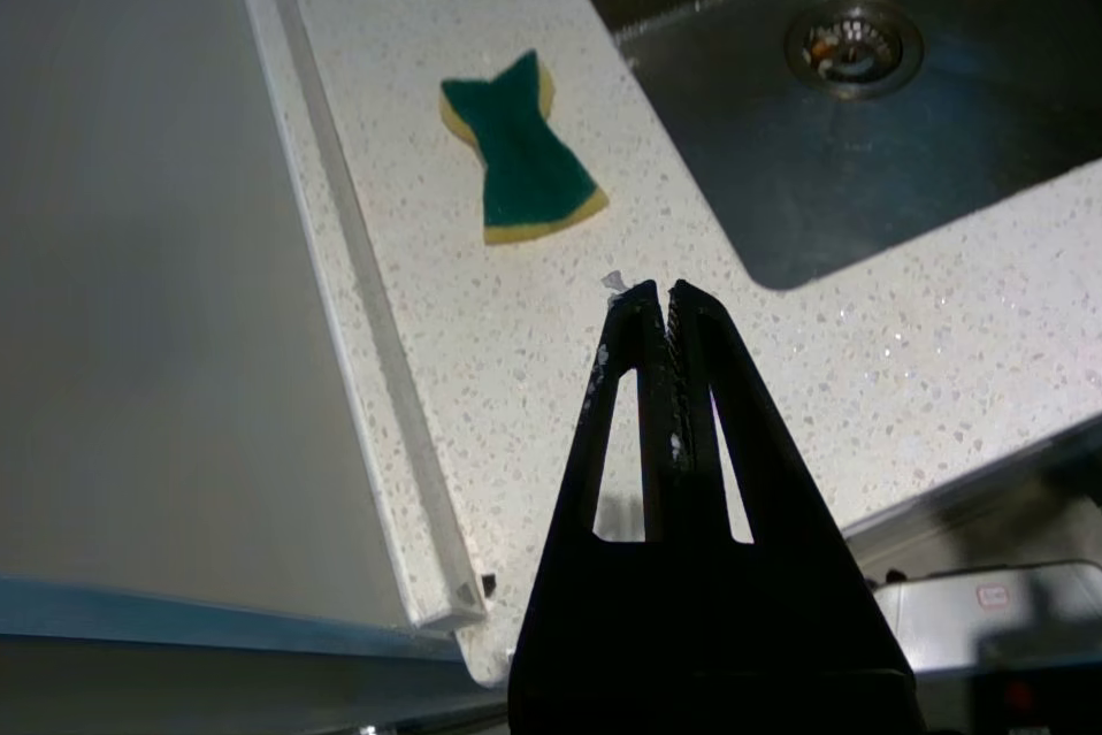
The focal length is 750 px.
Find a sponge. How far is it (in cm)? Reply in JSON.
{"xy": [540, 193], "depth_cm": 34.9}
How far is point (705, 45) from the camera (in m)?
0.681
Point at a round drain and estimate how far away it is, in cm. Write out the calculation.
Position in the image: (852, 47)
Opposite edges: (786, 46), (921, 46)
Span in the image = 921 − 786 = 135 px
Physical span ≈ 11.6 cm
Depth = focal length × physical span / span in the image = 750 × 11.6 / 135 = 64.4 cm
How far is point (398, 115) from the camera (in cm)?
39.1
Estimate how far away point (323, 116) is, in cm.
37.7
